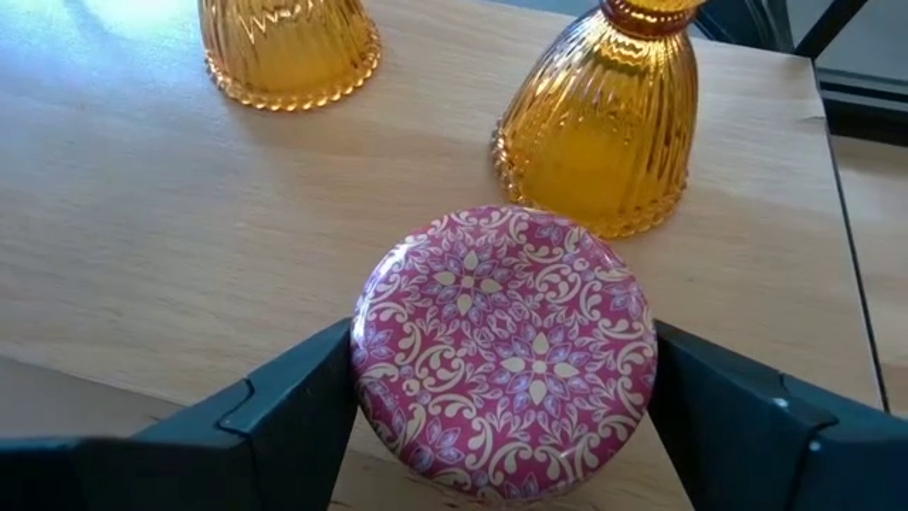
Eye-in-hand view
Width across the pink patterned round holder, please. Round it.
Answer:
About 6 centimeters
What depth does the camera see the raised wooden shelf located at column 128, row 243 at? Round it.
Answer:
About 14 centimeters
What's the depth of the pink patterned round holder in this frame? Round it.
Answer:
About 9 centimeters
